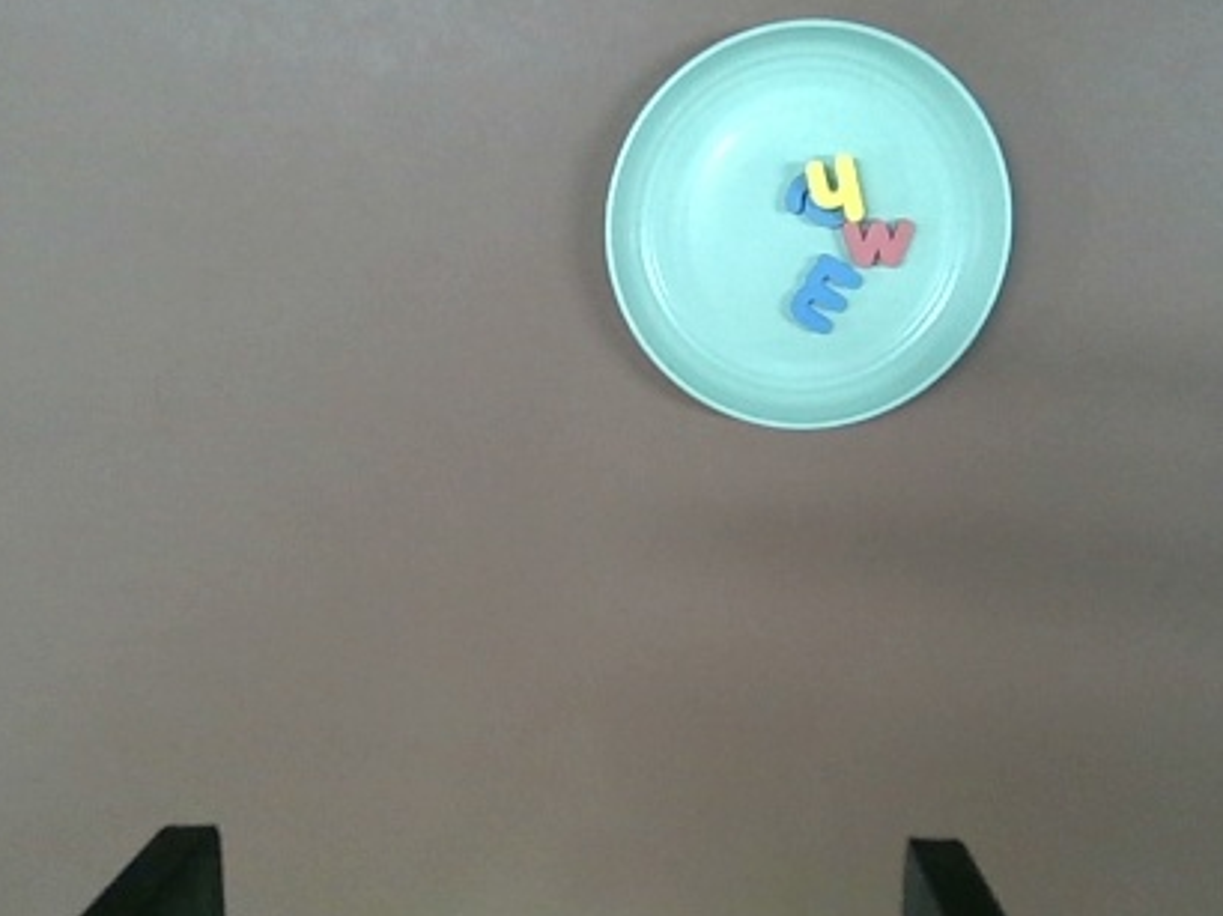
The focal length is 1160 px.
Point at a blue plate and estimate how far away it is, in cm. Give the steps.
Pixel: (711, 249)
Edges: (808, 22), (808, 428)
Size in pixels = 428 − 22 = 406 px
Actual size ≈ 19.9 cm
Distance from the camera = focal length × actual size ÷ size in pixels = 1160 × 19.9 ÷ 406 = 56.9 cm
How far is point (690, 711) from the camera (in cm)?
66.9
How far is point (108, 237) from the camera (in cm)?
61.3
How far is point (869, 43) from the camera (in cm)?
55.1
